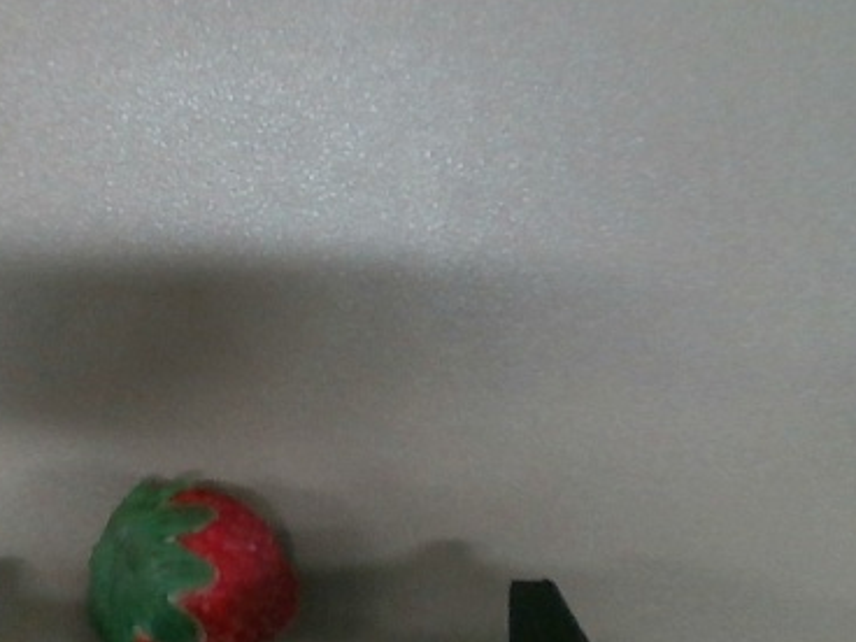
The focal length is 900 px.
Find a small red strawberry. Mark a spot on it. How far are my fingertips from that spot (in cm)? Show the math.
Where the fingertips would meet: at (246, 603), depth ≈ 16.4 cm
Small red strawberry: at (194, 585), depth ≈ 13.9 cm
Ahead = object depth - fingertip depth = 13.9 - 16.4 = -2.5 cm
Right of the fingertips ≈ -0.7 cm
Down from the fingertips ≈ -1.2 cm
Straight-line distance = √(ahead² + right² + down²) = √((-2.5)² + (-0.7)² + (-1.2)²) = 2.9 cm
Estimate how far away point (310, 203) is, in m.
0.158
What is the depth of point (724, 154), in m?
0.161
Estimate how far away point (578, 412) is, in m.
0.163
